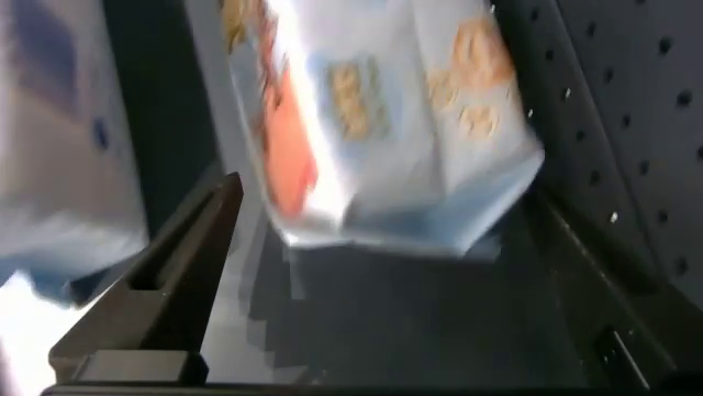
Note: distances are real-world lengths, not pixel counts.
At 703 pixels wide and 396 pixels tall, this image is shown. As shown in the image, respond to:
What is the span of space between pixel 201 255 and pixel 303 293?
3.81 inches

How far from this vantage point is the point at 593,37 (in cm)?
18.7

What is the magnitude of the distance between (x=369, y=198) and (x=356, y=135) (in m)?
0.01

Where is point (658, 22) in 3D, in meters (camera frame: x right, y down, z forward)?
(0.141, -0.080, 0.163)

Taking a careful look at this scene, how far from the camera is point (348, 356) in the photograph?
184mm

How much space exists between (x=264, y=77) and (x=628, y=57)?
0.589 ft

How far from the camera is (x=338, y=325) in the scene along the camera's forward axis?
0.606 feet

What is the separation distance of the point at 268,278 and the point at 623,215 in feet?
0.63

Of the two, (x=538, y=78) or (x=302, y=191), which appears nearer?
(x=302, y=191)

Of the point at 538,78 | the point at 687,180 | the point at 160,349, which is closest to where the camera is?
the point at 160,349

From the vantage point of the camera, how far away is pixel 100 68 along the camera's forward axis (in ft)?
0.39

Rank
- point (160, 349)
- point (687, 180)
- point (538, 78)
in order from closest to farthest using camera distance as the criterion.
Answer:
point (160, 349)
point (687, 180)
point (538, 78)

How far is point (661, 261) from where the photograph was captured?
0.18m

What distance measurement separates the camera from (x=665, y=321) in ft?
0.23

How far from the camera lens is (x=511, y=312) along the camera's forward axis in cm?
21.0

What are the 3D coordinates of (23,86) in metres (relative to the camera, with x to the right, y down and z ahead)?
(-0.069, -0.023, 0.075)

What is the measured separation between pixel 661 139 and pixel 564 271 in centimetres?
12.9

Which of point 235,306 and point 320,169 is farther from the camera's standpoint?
point 235,306

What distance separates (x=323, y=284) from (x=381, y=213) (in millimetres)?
108

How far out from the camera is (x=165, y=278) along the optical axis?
0.08m

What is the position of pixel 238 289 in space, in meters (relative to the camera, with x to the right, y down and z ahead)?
(-0.054, 0.045, 0.174)

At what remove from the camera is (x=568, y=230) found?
94 millimetres

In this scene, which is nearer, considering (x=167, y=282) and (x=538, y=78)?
(x=167, y=282)
